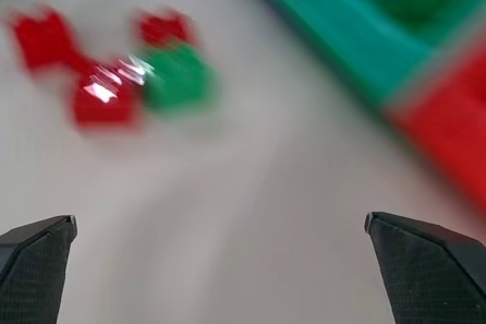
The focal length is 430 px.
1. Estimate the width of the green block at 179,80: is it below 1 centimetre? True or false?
False.
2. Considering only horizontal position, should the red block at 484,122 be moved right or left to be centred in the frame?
left
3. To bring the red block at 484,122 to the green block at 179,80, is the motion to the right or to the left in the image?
left
